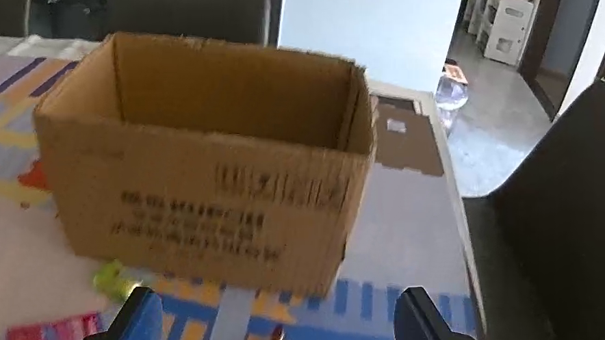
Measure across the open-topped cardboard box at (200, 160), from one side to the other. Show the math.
Physical size ~ 20.6 cm
Edge pixels: (183, 277), (218, 40)
Size in the image = sqrt((218 - 183)**2 + (277 - 40)**2) = 240 px
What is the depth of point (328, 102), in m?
0.379
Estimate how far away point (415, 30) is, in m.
1.329
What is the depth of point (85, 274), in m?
0.331
